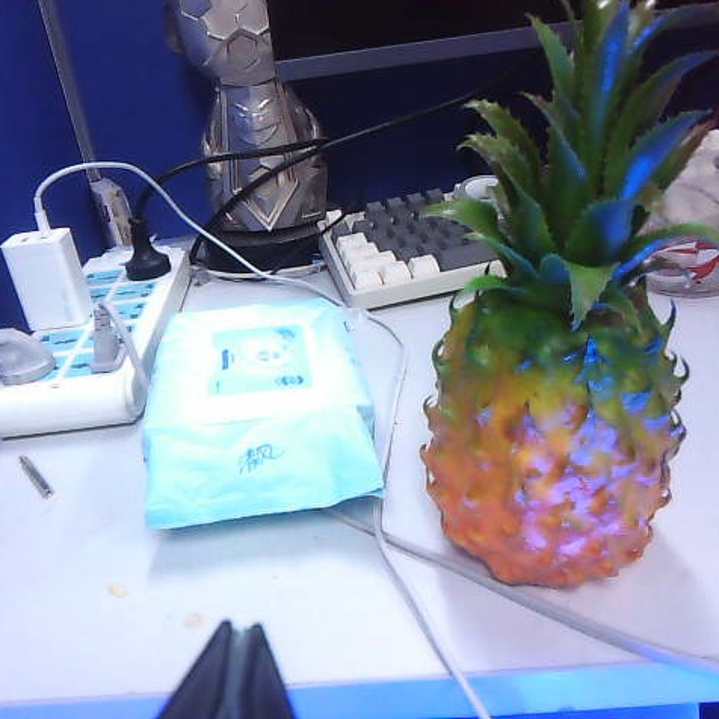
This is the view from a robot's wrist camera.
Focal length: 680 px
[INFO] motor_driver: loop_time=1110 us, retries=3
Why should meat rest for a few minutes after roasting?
Resting helps the meat keep more of its juices when it is cut.

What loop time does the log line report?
1110 us

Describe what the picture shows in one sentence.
A pineapple stands on a cluttered white desk beside a pale blue soft packet, a power strip with plugs, and a silver figure, with dark gripper tips at the bottom.

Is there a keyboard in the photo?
Yes, there is.

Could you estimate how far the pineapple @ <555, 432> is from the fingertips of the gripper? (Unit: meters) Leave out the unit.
0.17

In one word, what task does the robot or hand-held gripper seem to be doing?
Grasping

